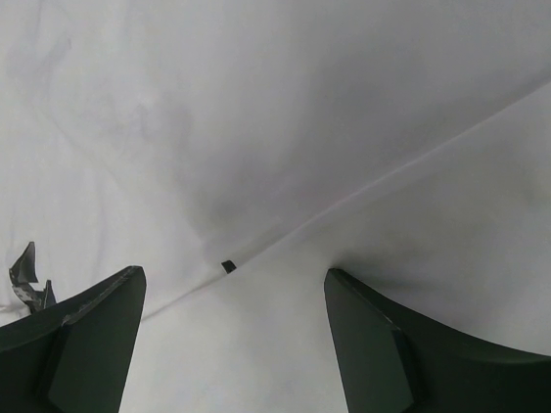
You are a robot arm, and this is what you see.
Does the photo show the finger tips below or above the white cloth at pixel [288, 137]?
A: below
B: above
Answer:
A: below
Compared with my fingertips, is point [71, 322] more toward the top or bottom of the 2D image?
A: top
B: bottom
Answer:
B: bottom
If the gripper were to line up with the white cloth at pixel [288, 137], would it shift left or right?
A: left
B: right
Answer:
B: right
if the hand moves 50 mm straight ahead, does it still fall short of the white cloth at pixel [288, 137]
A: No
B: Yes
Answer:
A: No
